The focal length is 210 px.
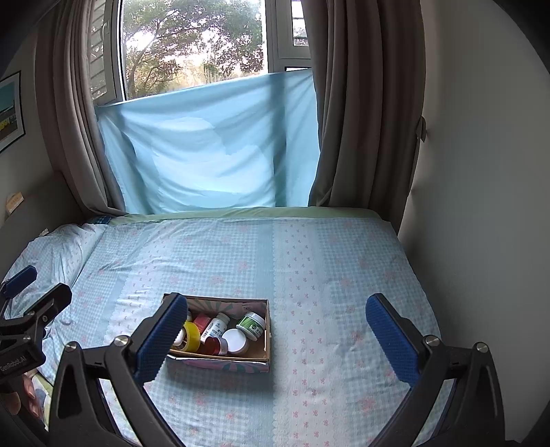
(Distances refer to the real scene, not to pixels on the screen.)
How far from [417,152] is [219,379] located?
1.101m

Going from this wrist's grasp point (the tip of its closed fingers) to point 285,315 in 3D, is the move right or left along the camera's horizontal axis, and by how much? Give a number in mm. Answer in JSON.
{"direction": "right", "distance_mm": 30}

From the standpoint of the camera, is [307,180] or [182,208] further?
[182,208]

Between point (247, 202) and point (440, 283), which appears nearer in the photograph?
point (440, 283)

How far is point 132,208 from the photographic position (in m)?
1.268

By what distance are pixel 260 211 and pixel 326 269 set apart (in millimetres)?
431

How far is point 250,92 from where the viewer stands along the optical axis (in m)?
0.831

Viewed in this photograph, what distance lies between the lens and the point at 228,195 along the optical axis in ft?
4.049

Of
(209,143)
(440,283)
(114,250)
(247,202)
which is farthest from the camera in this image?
(247,202)

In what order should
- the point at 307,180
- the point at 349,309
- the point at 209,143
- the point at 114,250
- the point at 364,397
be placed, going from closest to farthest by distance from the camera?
1. the point at 364,397
2. the point at 349,309
3. the point at 114,250
4. the point at 209,143
5. the point at 307,180

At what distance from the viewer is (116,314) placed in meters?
0.571

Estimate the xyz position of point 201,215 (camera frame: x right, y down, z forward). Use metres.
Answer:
(-0.356, -0.094, 0.973)

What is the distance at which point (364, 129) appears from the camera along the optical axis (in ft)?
2.428

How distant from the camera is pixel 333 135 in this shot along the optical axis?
76.0 centimetres

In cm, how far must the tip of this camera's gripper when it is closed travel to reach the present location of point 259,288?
56.0

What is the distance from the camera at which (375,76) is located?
1.880 ft

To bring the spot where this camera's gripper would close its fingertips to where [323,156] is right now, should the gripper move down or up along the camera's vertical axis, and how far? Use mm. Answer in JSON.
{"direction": "up", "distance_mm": 375}

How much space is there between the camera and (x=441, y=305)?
2.063 ft

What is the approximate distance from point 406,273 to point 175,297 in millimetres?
785

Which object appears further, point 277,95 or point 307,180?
point 307,180

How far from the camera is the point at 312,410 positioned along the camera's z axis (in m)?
0.374

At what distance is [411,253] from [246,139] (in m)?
1.014

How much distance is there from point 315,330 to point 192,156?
3.388ft

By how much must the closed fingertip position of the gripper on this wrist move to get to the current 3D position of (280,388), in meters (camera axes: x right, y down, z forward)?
(0.012, 0.349, 0.301)

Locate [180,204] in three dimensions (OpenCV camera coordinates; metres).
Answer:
(-0.617, -0.203, 1.266)

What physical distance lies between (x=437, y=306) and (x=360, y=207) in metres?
0.621

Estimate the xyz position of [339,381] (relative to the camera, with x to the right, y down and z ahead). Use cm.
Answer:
(16.5, 37.6, 42.8)
